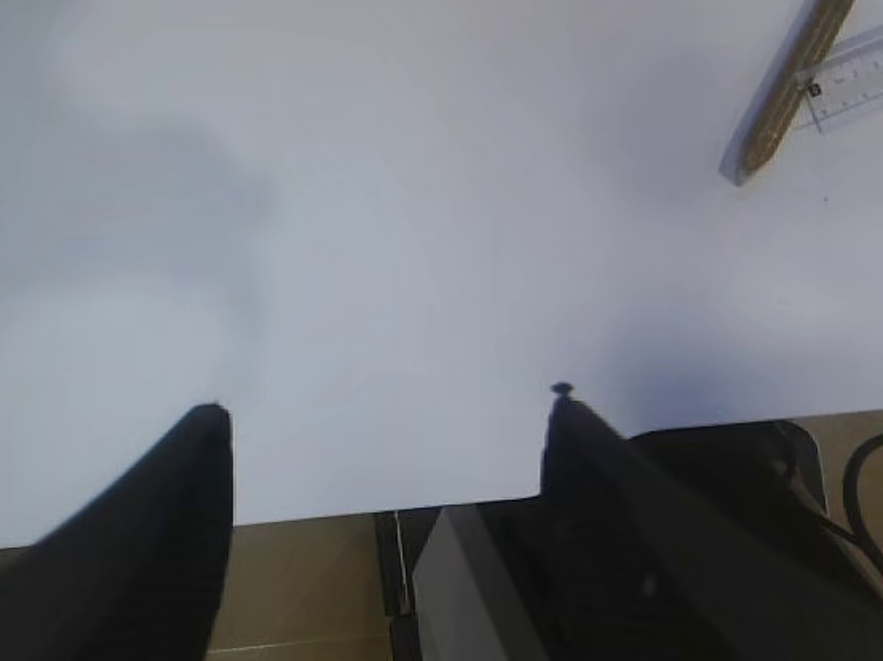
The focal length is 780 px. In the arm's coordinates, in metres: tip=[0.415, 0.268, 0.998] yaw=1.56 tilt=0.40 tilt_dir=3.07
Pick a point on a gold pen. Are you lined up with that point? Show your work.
Gold pen: pixel (835, 2)
Where the gripper would land: (363, 339)
Error right in the picture ~ 0.208 m
Error up in the picture ~ 0.153 m
Picture right, in the arm's axes = (cos(yaw), sin(yaw)) = (cos(1.56), sin(1.56)) = (0.011, 1.000)
Picture up, in the arm's axes = (-sin(yaw), cos(yaw)) = (-1.000, 0.011)
Move = error right * picture right + error up * picture up = 0.208 * (0.011, 1.000) + 0.153 * (-1.000, 0.011) = (-0.151, 0.210) m
New position = tip + move = (0.415, 0.268) + (-0.151, 0.210) = (0.264, 0.478) m
Distance to move = sqrt((-0.151)**2 + 0.210**2) = 0.259 m
Lined up (within 0.02 m)? 0.259 >= 0.02, so no
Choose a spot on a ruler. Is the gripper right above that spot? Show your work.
Ruler: pixel (845, 82)
Where the gripper would land: (363, 339)
Error right in the picture ~ 0.218 m
Error up in the picture ~ 0.119 m
Picture right, in the arm's axes = (cos(yaw), sin(yaw)) = (cos(1.56), sin(1.56)) = (0.011, 1.000)
Picture up, in the arm's axes = (-sin(yaw), cos(yaw)) = (-1.000, 0.011)
Move = error right * picture right + error up * picture up = 0.218 * (0.011, 1.000) + 0.119 * (-1.000, 0.011) = (-0.117, 0.219) m
New position = tip + move = (0.415, 0.268) + (-0.117, 0.219) = (0.298, 0.487) m
Distance to move = sqrt((-0.117)**2 + 0.219**2) = 0.248 m
Lined up (within 0.02 m)? 0.248 >= 0.02, so no
